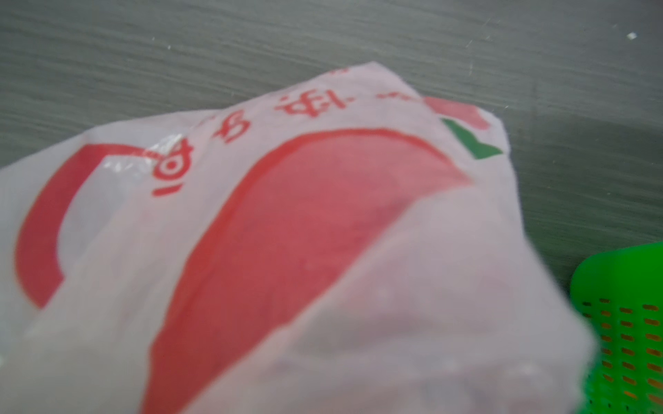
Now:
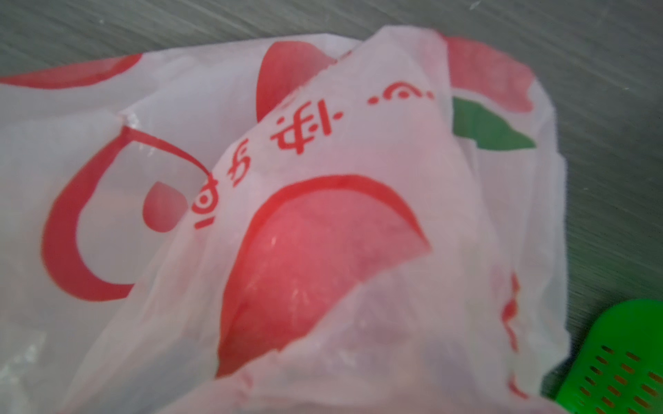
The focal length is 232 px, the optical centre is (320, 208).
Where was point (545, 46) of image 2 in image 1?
[442, 92]
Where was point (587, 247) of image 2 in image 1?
[535, 223]
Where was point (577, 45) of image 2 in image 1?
[463, 88]
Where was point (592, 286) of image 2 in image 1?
[554, 255]
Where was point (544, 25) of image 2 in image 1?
[436, 81]
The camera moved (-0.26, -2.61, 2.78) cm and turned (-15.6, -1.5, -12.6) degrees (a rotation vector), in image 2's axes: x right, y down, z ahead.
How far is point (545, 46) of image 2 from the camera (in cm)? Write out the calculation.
In image 1: (442, 92)
Lens distortion: small, but non-square pixels can throw off triangulation
Depth ≈ 13.9 cm
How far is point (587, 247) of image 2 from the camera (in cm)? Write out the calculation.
In image 1: (535, 223)
Lens distortion: small
Without the rotation = (535, 223) rotated by (15.6, 1.5, 12.6) degrees = (543, 208)
Parallax in x = 543 - 587 = -44 px
Pixels from centre = 543 - 320 = 223 px
Depth = (focal length × move right - pixels from centre × move ahead) / parallax = (232 × (-0.26) - 223 × 2.78) / (-44) = (-60.32 - 619.94) / (-44) = -680.26 / (-44) = 15.5 cm
